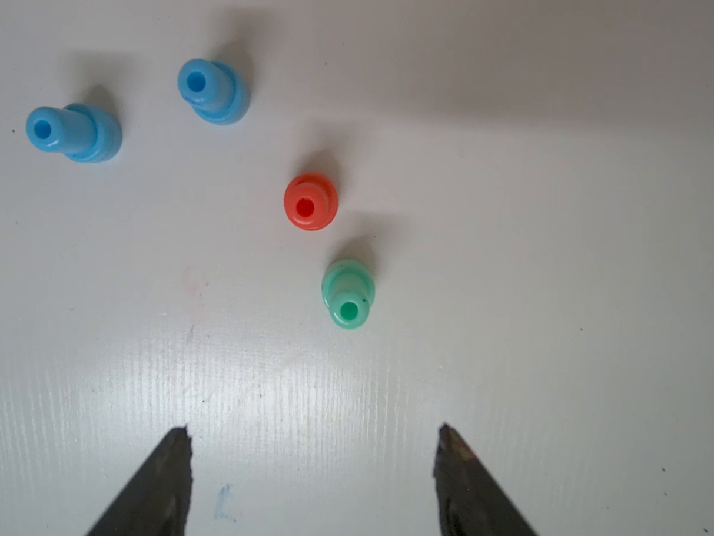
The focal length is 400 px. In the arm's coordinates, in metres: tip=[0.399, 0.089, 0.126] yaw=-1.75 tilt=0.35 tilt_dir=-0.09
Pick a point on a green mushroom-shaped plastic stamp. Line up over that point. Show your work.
Green mushroom-shaped plastic stamp: pixel (348, 280)
Spot straight below the gripper: (321, 305)
Gap right in the picture ≈ 0.012 m
Gap up in the picture ≈ 0.018 m
Picture right, in the arm's axes = (cos(yaw), sin(yaw)) = (cos(-1.75), sin(-1.75)) = (-0.178, -0.984)
Picture up, in the arm's axes = (-sin(yaw), cos(yaw)) = (0.984, -0.178)
Move = gap right · picture right + gap up · picture up = 0.012 · (-0.178, -0.984) + 0.018 · (0.984, -0.178) = (0.016, -0.015) m
Goal = tip + move = (0.399, 0.089) + (0.016, -0.015) = (0.415, 0.074) m
Distance to move = √(0.016² + (-0.015)²) = 0.022 m
Lined up before moving (within 0.02 m)? 0.022 ≥ 0.02, so no
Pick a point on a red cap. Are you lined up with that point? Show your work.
Red cap: pixel (309, 197)
Spot straight below the gripper: (321, 305)
Gap right in the picture ≈ -0.006 m
Gap up in the picture ≈ 0.055 m
Picture right, in the arm's axes = (cos(yaw), sin(yaw)) = (cos(-1.75), sin(-1.75)) = (-0.178, -0.984)
Picture up, in the arm's axes = (-sin(yaw), cos(yaw)) = (0.984, -0.178)
Move = gap right · picture right + gap up · picture up = -0.006 · (-0.178, -0.984) + 0.055 · (0.984, -0.178) = (0.055, -0.004) m
Goal = tip + move = (0.399, 0.089) + (0.055, -0.004) = (0.454, 0.085) m
Distance to move = √(0.055² + (-0.004)²) = 0.055 m
Lined up (within 0.02 m)? 0.055 ≥ 0.02, so no
